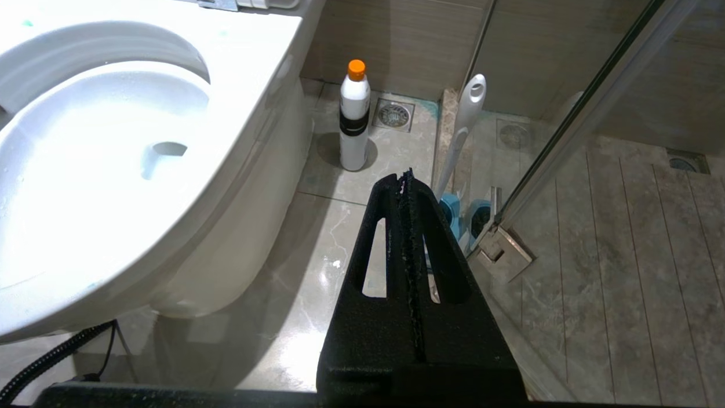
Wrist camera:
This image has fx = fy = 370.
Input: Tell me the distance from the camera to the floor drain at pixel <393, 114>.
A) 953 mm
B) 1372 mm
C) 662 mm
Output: A) 953 mm
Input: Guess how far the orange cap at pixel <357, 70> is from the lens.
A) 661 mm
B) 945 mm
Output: A) 661 mm
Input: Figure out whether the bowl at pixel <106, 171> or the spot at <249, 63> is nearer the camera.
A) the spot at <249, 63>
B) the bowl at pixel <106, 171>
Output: A) the spot at <249, 63>
